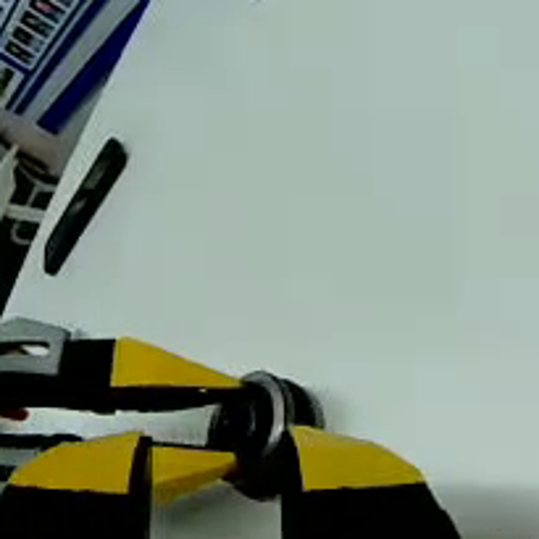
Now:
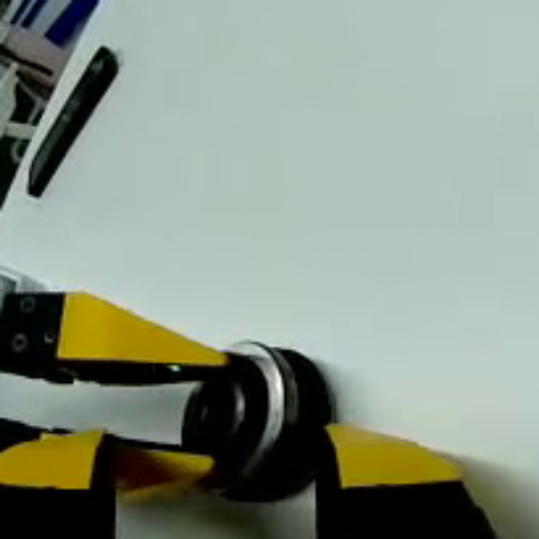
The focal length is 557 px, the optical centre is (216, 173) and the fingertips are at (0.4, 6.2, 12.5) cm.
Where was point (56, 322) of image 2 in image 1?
[109, 359]
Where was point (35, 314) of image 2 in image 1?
[90, 355]
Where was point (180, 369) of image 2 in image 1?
[206, 391]
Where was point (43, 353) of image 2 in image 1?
[98, 384]
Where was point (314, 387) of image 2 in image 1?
[305, 405]
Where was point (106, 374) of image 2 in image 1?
[146, 401]
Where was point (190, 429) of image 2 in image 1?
[215, 434]
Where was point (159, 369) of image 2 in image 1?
[191, 391]
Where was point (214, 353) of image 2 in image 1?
[232, 380]
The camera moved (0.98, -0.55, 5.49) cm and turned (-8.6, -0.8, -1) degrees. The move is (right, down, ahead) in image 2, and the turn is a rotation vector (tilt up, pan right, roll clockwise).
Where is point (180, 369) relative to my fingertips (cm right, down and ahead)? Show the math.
Same point in image 1: (206, 391)
Lens distortion: large, but it has little effect on this depth
Without the rotation = (206, 391) rotated by (8.6, 0.8, 1) degrees = (211, 299)
Parallax in y = 299 − 369 = -70 px
Pixels from centre = 299 − 173 = 126 px
Depth = (focal length × move down − pixels from centre × move ahead) / parallax = (557 × (-0.55) − 126 × 5.49) / (-70) = (-306.35 − 691.74) / (-70) = -998.09 / (-70) = 14.3 cm
Right of the camera ≈ -1.0 cm
Down from the camera ≈ 5.3 cm
From the fingertips = (right, down, depth) − fingertips = (-1.0, 5.3, 14.3) − (0.4, 6.2, 12.5) = (-1.4, -0.9, 1.8) cm
Between the fingers? no
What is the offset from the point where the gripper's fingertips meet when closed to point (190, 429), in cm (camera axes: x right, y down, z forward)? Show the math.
Same point in image 1: (215, 434)
Lens distortion: large, but it has little effect on this depth
Without the rotation = (215, 434) rotated by (8.6, 0.8, 1) degrees = (219, 338)
Parallax in y = 338 − 429 = -91 px
Pixels from centre = 338 − 173 = 165 px
Depth = (focal length × move down − pixels from centre × move ahead) / parallax = (557 × (-0.55) − 165 × 5.49) / (-91) = (-306.35 − 905.85) / (-91) = -1212.2 / (-91) = 13.3 cm
Right of the camera ≈ -0.7 cm
Down from the camera ≈ 6.6 cm
From the fingertips = (right, down, depth) − fingertips = (-0.7, 6.6, 13.3) − (0.4, 6.2, 12.5) = (-1.1, 0.4, 0.8) cm
Between the fingers? maybe
